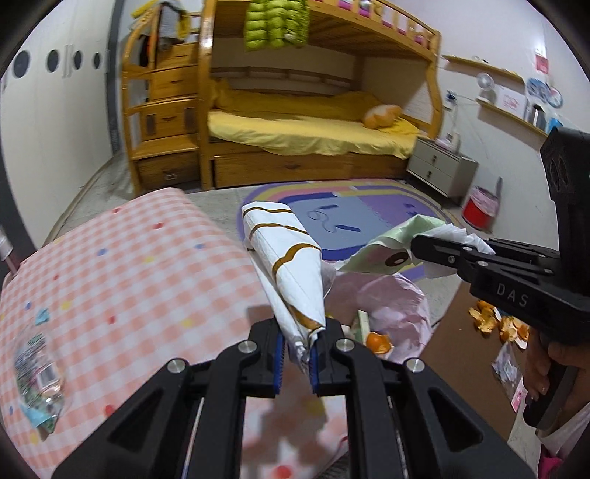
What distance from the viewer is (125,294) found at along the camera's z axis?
7.76 inches

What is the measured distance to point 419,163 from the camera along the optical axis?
1.505m

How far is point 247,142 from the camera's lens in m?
1.130

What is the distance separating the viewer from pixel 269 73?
6.499 ft

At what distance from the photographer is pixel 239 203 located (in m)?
1.167

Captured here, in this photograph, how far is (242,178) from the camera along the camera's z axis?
50.63 inches

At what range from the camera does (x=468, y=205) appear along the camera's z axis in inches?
52.28

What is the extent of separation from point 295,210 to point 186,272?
3.171ft

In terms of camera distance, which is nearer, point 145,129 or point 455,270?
point 455,270

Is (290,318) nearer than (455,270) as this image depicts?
Yes

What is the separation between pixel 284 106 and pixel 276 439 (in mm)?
2367

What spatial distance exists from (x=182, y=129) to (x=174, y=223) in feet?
4.394

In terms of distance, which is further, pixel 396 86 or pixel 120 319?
pixel 396 86

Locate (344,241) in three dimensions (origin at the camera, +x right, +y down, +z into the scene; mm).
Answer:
(227, -32, 1005)

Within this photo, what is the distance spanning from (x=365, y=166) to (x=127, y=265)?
63.85 inches

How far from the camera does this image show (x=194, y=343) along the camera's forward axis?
0.173 metres

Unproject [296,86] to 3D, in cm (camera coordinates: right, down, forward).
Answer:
(3.0, -192.0, 219.0)

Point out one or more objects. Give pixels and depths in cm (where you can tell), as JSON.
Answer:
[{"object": "clear plastic packet", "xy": [37, 376]}, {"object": "pink checked table", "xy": [129, 265], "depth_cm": 22.8}]
